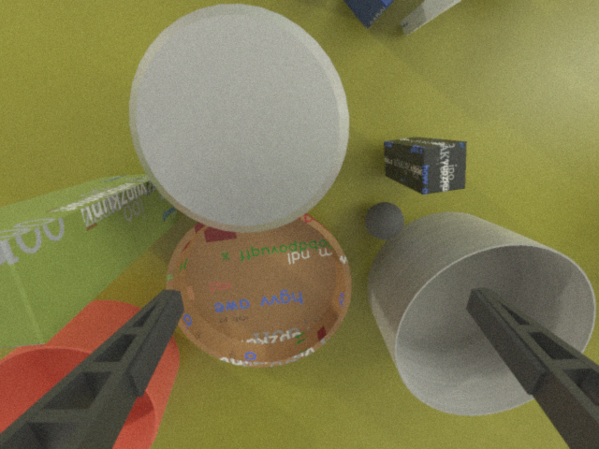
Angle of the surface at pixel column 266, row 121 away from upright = 90 deg
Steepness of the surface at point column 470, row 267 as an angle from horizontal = 0 deg
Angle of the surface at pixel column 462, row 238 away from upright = 1 deg
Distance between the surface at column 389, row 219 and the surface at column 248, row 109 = 13.3 cm
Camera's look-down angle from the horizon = 72 deg
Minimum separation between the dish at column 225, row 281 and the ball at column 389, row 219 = 2.2 cm
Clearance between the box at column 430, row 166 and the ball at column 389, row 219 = 1.6 cm
